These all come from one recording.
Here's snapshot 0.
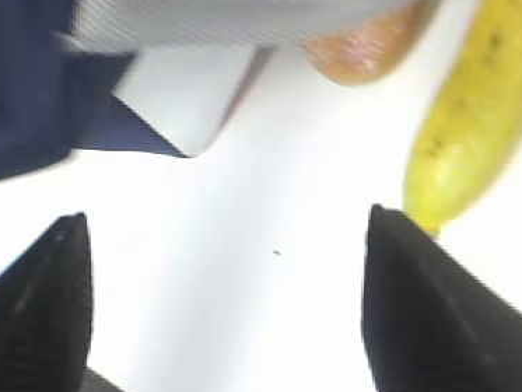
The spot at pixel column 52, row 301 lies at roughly 9.7 centimetres from the camera.
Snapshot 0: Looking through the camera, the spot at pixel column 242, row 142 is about 33.3 centimetres away.
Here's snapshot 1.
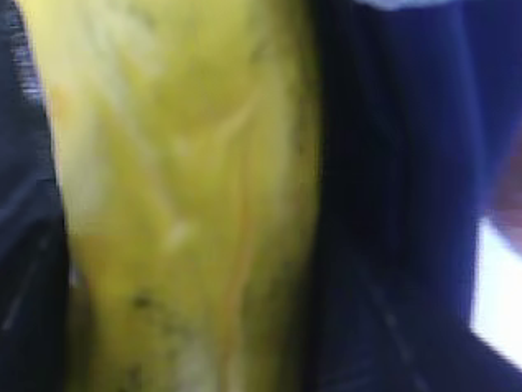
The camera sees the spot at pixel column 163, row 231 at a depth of 9.7 centimetres.
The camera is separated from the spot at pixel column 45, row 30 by 9.0 centimetres.
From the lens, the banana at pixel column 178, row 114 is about 9.3 centimetres away.
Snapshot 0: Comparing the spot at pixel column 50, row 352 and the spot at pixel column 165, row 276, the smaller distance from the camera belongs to the spot at pixel column 50, row 352.
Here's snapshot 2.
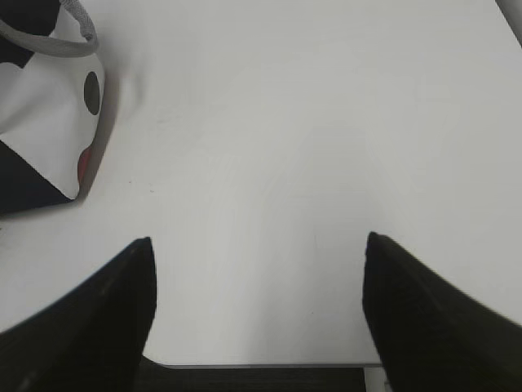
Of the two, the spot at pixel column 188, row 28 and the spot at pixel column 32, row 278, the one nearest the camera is the spot at pixel column 32, row 278.
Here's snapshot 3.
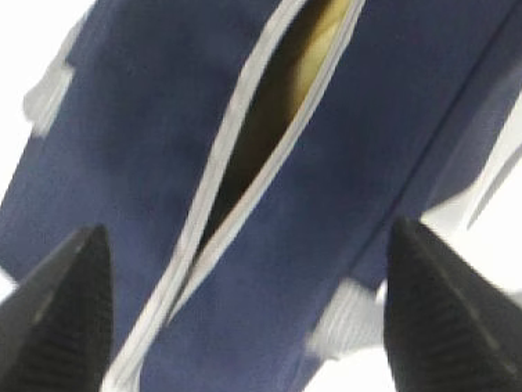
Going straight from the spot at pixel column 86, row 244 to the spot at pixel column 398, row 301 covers 5.1 centimetres.
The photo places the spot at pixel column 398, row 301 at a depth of 11.2 centimetres.
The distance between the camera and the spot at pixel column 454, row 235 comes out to 37.3 centimetres.
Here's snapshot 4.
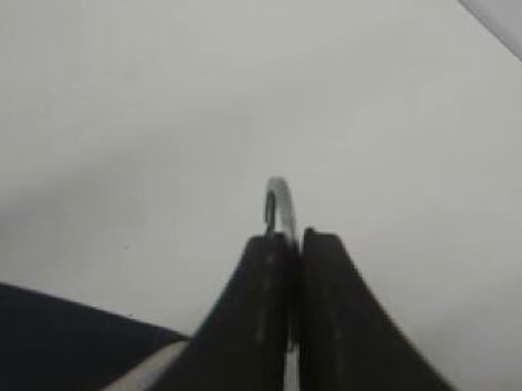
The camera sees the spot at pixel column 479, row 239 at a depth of 35.5 centimetres.
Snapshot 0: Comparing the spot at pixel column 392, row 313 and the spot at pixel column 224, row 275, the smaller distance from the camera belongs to the spot at pixel column 392, row 313.
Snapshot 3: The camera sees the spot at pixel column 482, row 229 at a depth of 36.9 centimetres.
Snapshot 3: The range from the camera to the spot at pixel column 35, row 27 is 42.7 centimetres.
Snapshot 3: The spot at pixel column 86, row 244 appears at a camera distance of 10.9 centimetres.
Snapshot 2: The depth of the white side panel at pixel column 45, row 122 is 37.2 centimetres.
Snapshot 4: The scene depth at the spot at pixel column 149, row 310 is 34.9 centimetres.
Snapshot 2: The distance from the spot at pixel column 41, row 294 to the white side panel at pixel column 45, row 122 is 15.5 centimetres.
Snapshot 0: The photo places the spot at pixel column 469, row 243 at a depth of 29.6 centimetres.
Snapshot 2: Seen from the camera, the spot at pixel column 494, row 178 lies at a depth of 38.9 centimetres.
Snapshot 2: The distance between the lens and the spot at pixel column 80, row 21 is 40.7 centimetres.
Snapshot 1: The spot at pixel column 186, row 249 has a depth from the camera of 9.8 centimetres.
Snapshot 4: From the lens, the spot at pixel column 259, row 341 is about 8.7 centimetres away.
